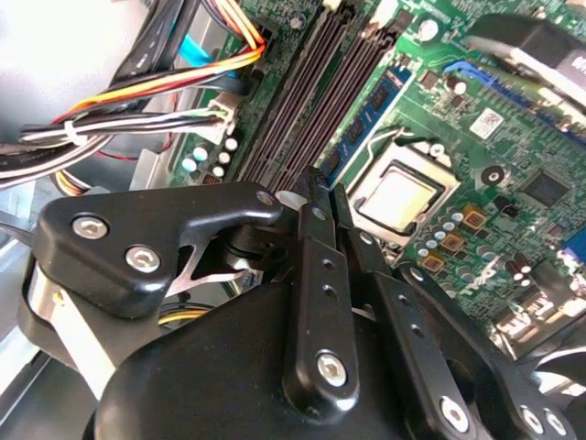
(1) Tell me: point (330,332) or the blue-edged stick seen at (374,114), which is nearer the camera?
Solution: Point (330,332), I think.
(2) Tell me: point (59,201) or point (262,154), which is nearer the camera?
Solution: Point (59,201), I think.
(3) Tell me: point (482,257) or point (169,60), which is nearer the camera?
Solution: Point (169,60), I think.
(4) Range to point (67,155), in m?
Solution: Its depth is about 0.149 meters.
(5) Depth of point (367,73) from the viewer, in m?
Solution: Roughly 0.168 meters from the viewpoint.
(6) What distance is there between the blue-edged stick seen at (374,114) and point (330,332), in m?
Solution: About 0.110 meters apart.
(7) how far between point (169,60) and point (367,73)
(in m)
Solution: About 0.088 meters apart.
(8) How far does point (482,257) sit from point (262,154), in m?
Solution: ~0.147 meters
